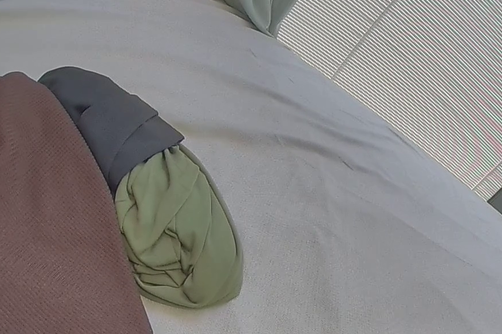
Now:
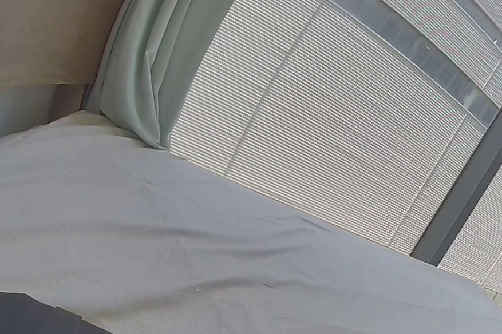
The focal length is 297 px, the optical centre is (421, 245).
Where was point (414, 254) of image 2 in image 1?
[489, 203]
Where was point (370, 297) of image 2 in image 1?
[442, 215]
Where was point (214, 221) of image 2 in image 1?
[309, 100]
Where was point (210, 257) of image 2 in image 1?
[298, 123]
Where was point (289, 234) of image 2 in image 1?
[376, 137]
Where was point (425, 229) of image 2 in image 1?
out of view
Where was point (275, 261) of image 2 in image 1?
[359, 150]
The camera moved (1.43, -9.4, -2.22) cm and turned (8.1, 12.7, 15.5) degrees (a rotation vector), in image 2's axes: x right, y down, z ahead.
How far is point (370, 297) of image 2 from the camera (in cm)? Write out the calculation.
Same point in image 1: (442, 215)
Lens distortion: small
Corrected for the turn = (442, 215) rotated by (-8.1, -12.7, -15.5) degrees = (373, 261)
Parallax in y = 261 - 297 = -36 px
Pixels from centre = 261 - 245 = 16 px
Depth = (focal length × move down - pixels from centre × move ahead) / parallax = (297 × (-9.4) - 16 × (-2.22)) / (-36) = (-2791.8 - (-35.52)) / (-36) = -2756.28 / (-36) = 76.6 cm
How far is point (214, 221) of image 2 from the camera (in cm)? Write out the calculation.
Same point in image 1: (309, 100)
Lens distortion: too large to triangulate
Depth ≈ 59.0 cm
